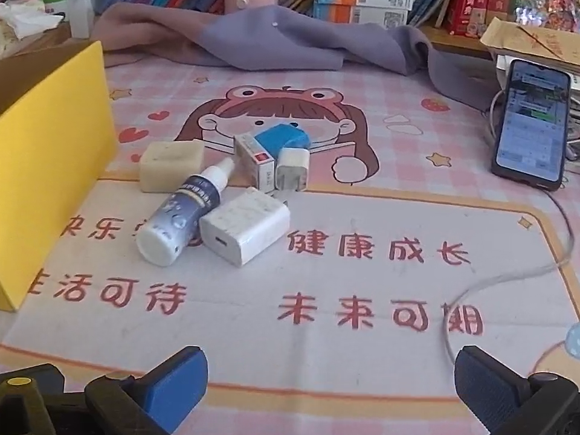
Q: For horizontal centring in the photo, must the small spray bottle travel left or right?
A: right
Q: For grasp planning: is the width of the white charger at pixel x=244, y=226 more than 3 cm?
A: yep
